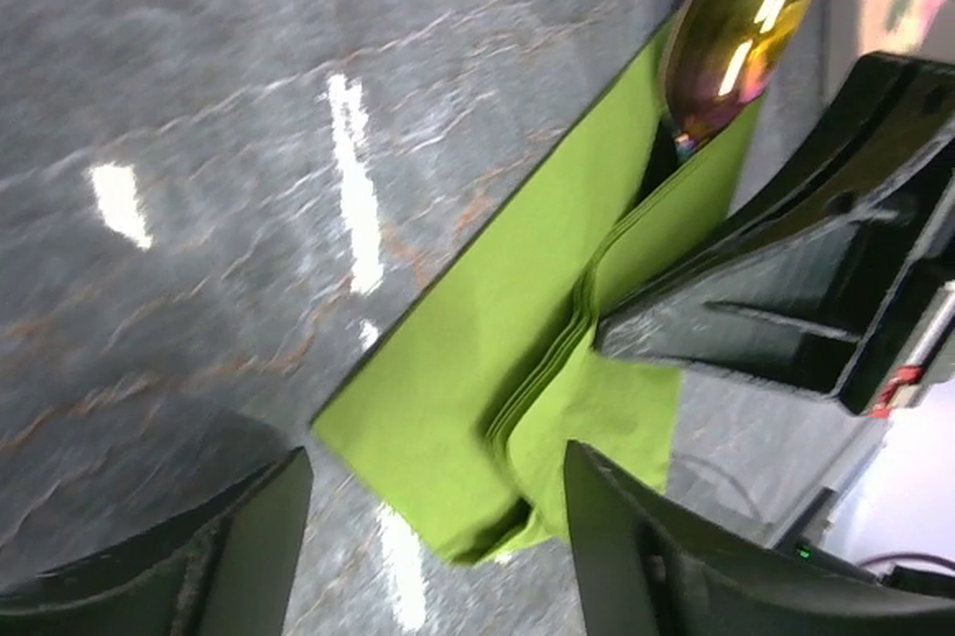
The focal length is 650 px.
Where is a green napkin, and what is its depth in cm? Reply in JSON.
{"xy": [449, 419], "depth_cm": 18.5}
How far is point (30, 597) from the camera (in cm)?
6.6
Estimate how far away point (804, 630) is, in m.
0.051
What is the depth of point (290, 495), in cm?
13.7
